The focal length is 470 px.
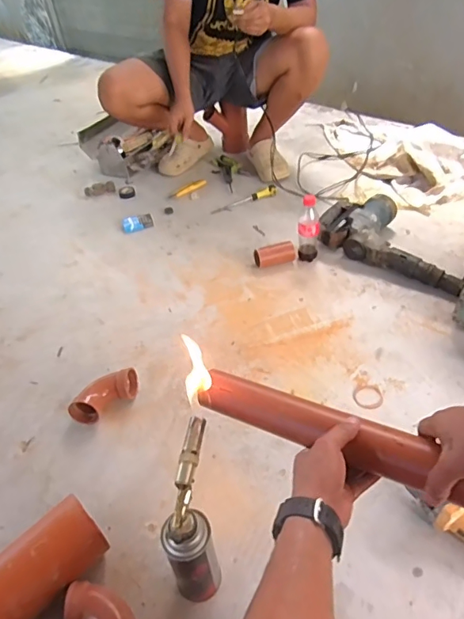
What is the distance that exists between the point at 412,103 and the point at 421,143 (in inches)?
25.32

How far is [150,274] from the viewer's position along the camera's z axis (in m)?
1.28

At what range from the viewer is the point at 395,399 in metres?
0.93

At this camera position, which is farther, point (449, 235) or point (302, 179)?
point (302, 179)

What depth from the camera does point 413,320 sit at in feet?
3.50

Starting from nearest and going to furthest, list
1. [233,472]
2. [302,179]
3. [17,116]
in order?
1. [233,472]
2. [302,179]
3. [17,116]

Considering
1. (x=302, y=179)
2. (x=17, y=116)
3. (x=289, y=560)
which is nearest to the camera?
(x=289, y=560)

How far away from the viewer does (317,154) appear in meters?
1.69

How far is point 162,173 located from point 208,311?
2.493 ft

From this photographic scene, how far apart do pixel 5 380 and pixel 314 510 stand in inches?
31.82

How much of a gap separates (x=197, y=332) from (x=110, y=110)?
81.8 centimetres

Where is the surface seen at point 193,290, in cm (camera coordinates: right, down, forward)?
(-10.0, -5.0, 121.7)

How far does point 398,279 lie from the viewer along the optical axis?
3.826ft

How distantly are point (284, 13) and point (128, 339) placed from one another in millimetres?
1017

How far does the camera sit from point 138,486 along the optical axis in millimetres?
831

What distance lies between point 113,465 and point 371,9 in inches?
79.47

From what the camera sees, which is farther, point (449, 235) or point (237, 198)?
point (237, 198)

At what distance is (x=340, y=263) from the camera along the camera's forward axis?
1.25 metres

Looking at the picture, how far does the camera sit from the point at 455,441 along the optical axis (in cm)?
44.4

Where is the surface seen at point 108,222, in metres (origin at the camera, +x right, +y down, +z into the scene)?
(-0.391, -0.276, 1.478)

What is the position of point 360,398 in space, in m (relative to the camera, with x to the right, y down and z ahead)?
(0.254, 0.176, 0.927)

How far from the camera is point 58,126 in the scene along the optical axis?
79.80 inches

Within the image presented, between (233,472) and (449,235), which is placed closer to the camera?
(233,472)
